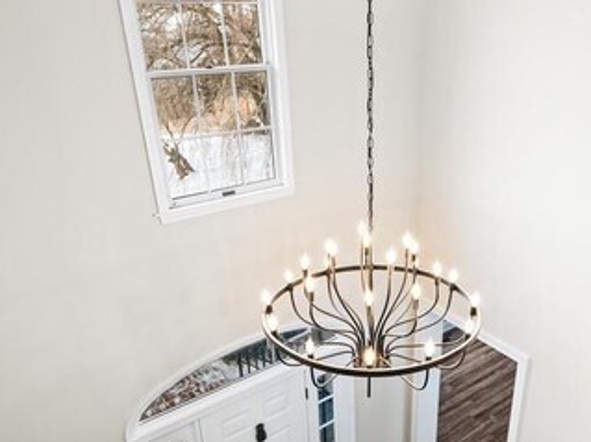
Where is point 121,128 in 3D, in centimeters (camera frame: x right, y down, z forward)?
(-97, -52, 342)

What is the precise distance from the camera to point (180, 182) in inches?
150

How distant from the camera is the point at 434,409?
5719mm

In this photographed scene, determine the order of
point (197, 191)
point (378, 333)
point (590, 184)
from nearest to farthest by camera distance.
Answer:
point (378, 333)
point (590, 184)
point (197, 191)

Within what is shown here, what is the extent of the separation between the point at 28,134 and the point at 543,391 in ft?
12.1

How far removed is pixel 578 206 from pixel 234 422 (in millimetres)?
3086

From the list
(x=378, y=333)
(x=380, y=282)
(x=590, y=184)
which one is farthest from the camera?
(x=380, y=282)

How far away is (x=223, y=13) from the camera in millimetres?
3672

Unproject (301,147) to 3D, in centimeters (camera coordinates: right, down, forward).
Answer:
(6, -51, 406)

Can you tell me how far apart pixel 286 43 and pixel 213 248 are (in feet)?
4.72

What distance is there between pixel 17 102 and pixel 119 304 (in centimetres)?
129

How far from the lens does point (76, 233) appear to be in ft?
11.3

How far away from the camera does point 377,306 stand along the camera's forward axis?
4.99 metres

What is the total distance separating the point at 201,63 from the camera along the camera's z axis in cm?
370

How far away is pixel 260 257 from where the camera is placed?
412cm

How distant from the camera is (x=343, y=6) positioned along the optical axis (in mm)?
3900

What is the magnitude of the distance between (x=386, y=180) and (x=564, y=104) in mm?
1600

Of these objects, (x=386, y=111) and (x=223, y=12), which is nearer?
(x=223, y=12)

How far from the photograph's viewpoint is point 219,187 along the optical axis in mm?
3940

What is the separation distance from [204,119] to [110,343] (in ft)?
5.08

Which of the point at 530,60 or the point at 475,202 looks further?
the point at 475,202

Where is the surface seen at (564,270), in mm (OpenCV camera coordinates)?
(1794, 333, 3549)

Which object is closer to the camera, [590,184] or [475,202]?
[590,184]
